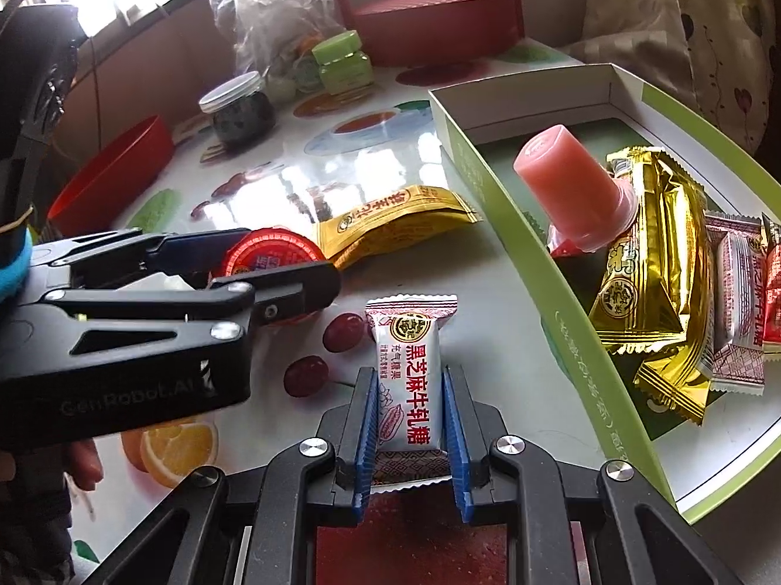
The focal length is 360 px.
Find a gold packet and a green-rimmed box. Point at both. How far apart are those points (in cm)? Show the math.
Gold packet: pixel (413, 214), depth ≈ 16.0 cm
Green-rimmed box: pixel (484, 119), depth ≈ 22.2 cm
Gap in the image plane ≈ 9.4 cm
Depth gap = 22.2 - 16.0 = 6.2 cm
Straight-line distance = √(gap in the image plane² + depth gap²) = √(9.4² + 6.2²) = 11.3 cm
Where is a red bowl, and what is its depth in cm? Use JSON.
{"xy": [107, 185], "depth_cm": 29.2}
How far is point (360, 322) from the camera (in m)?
0.15
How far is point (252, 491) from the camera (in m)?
0.06
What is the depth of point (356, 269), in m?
0.17
